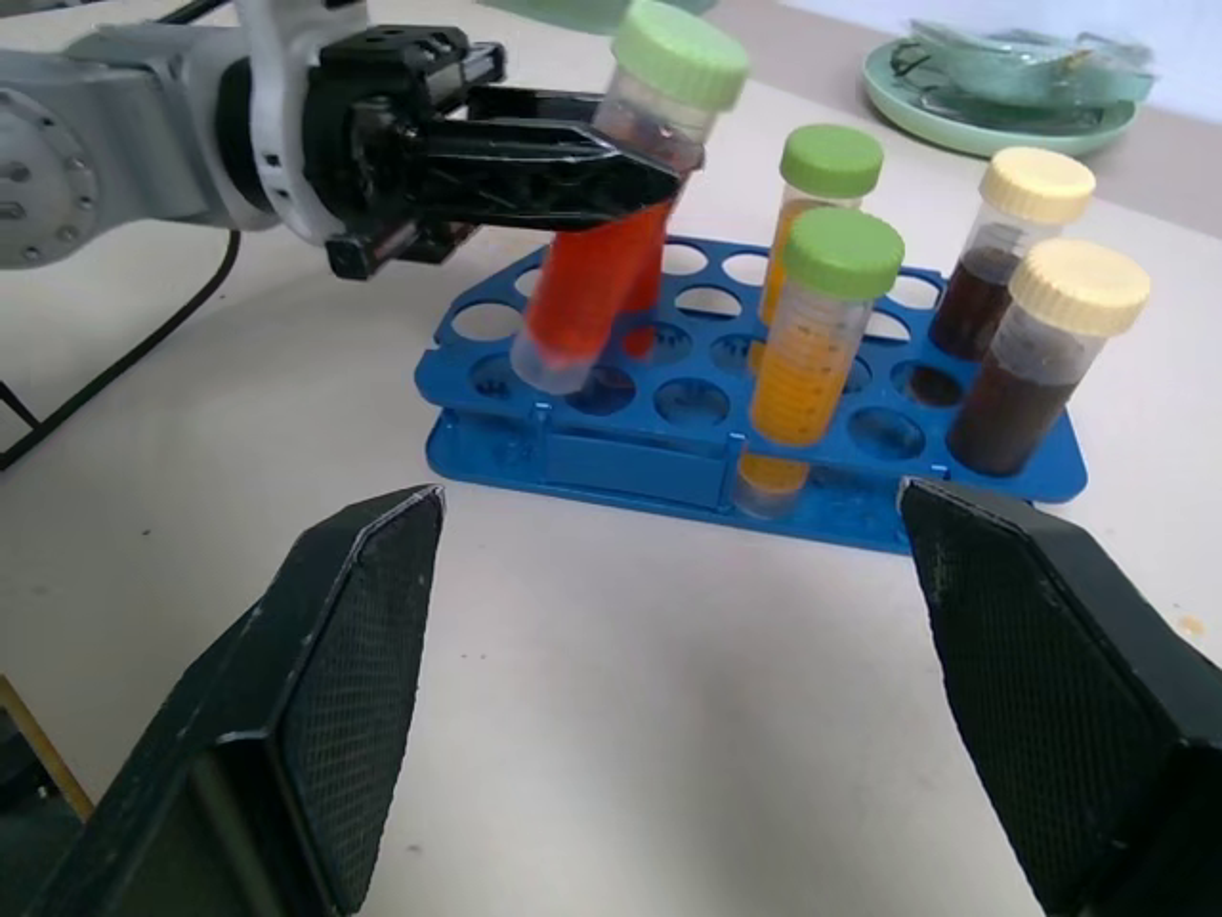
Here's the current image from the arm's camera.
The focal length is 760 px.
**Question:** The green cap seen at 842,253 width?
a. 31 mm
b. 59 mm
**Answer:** a.

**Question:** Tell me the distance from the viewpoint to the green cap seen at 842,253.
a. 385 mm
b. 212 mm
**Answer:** b.

